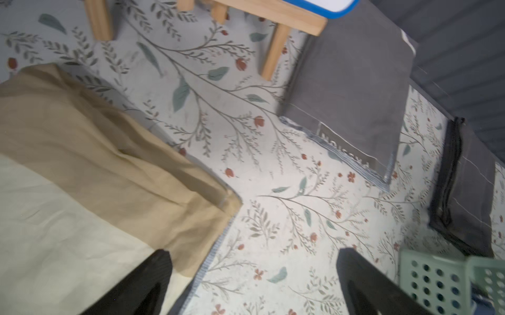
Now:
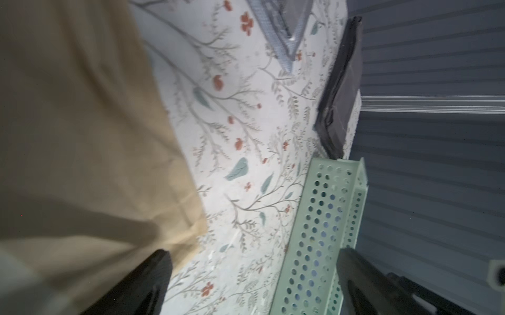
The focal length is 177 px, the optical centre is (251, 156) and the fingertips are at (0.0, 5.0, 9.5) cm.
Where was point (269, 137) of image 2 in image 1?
[378, 241]
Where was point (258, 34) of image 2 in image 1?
[359, 178]
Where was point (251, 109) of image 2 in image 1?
[360, 223]
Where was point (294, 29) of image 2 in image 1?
[388, 162]
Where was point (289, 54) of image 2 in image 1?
[384, 182]
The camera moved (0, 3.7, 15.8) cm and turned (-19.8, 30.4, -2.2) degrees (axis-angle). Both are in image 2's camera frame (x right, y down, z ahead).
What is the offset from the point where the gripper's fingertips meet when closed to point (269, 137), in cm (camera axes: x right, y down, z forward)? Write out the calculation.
In image 1: (378, 241)
Lens distortion: small, but non-square pixels can throw off triangulation
Depth by eye ≈ 21.3 cm
Right of the camera = (x − centre x) × depth ÷ focal length = (269 − 251) × 21.3 ÷ 177 = 2.2 cm
Down from the camera = (y − centre y) × depth ÷ focal length = (137 − 156) × 21.3 ÷ 177 = -2.3 cm
From the fingertips = (right, down, depth) − fingertips = (2.2, -2.3, 21.3) − (0.0, 5.0, 9.5) = (2.2, -7.3, 11.8) cm
Between the fingers? no
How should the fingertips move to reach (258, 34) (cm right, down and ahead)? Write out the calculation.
In image 1: (359, 178)
Lens distortion: small, but non-square pixels can throw off triangulation
Depth by eye ≈ 16.9 cm
Right of the camera ≈ 0.6 cm
Down from the camera ≈ -11.0 cm
From the fingertips = (right, down, depth) − fingertips = (0.6, -11.0, 16.9) − (0.0, 5.0, 9.5) = (0.6, -16.0, 7.4) cm
Between the fingers? no
